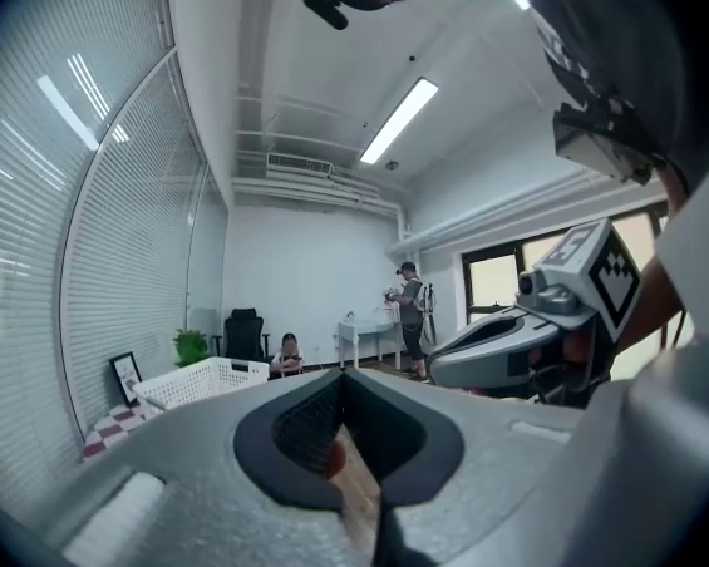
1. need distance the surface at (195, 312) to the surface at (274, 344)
Roughly 1.5 metres.
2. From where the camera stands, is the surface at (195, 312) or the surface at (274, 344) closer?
The surface at (195, 312).
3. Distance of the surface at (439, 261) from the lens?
Roughly 3.1 metres.
